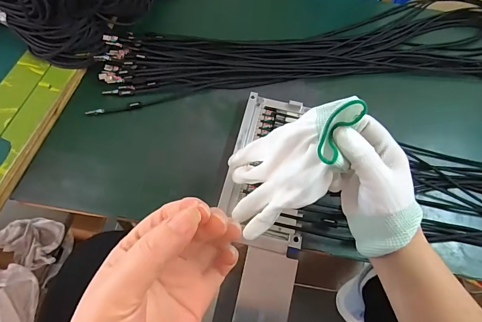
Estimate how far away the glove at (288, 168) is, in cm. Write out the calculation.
Edges: (234, 181), (365, 102)
True span ≈ 14.6 cm
Span in pixels = √((365 - 234)² + (181 - 102)²) = 153 px
Focal length ≈ 320 px
Distance from the camera = focal length × true span / span in pixels = 320 × 14.6 / 153 = 30.5 cm
